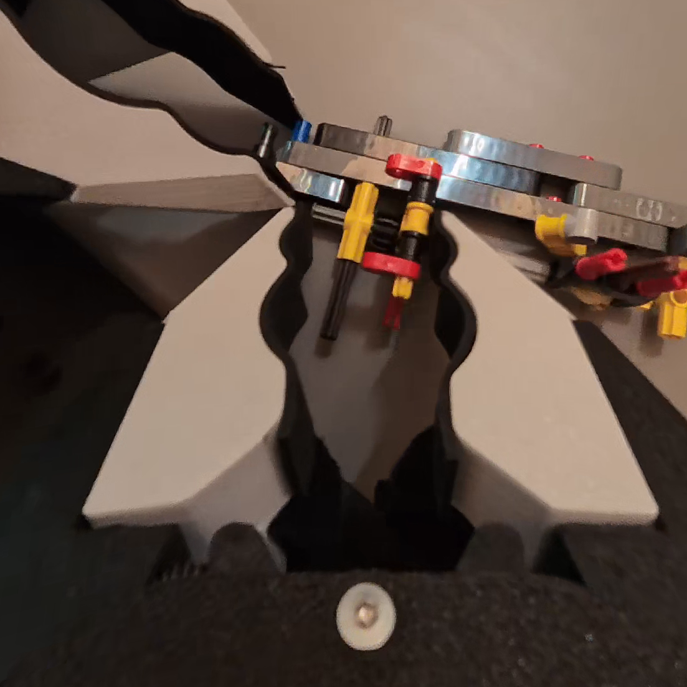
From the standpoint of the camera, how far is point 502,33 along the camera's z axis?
149 mm

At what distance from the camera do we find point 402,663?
0.168 ft

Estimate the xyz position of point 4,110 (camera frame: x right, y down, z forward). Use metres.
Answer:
(-0.057, -0.040, 0.084)

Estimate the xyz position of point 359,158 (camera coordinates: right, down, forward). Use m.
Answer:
(0.005, -0.056, 0.143)

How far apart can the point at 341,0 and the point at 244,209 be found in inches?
3.26

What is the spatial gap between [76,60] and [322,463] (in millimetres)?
131

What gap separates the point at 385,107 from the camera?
15.2 centimetres

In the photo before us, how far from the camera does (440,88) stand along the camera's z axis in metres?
0.151

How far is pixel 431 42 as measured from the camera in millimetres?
151

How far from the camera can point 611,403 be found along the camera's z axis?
77 mm

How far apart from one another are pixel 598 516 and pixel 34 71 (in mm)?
113

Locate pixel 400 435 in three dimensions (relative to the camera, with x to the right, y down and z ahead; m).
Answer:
(0.018, 0.026, 0.154)

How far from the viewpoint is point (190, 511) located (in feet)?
0.224

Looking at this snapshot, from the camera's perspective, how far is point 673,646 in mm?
50

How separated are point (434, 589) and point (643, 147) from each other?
0.510 feet

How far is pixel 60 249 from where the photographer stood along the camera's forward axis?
0.478ft
